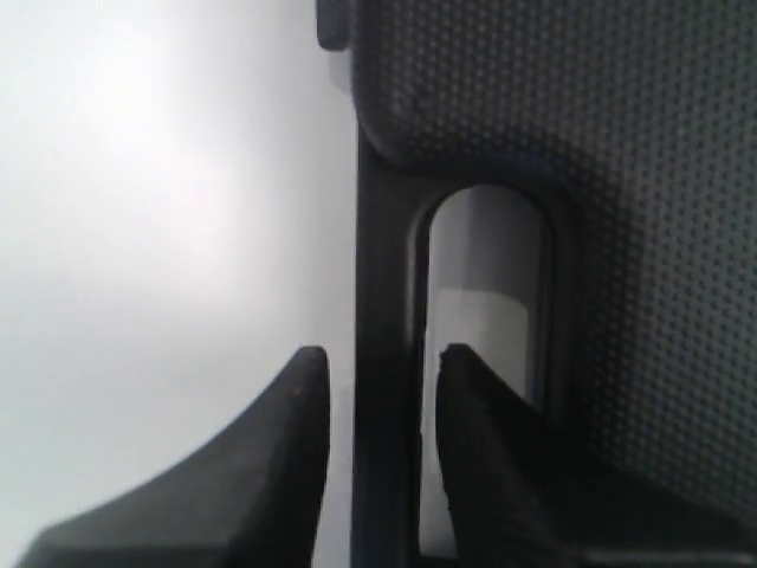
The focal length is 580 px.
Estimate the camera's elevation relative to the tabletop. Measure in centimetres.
15.9 centimeters
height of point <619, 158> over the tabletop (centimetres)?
6.7 centimeters
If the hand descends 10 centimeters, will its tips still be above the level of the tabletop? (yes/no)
No
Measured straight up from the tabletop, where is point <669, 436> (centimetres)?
6.8 centimeters
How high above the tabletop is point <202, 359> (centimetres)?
0.0 centimeters
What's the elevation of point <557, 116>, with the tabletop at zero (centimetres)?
6.7 centimeters
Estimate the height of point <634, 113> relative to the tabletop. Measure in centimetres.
6.7 centimeters
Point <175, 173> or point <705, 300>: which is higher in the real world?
Point <705, 300>
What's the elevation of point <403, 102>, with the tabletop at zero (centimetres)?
6.7 centimeters
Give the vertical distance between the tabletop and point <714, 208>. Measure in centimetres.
6.8 centimeters
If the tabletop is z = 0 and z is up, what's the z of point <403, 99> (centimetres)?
6.7 centimeters
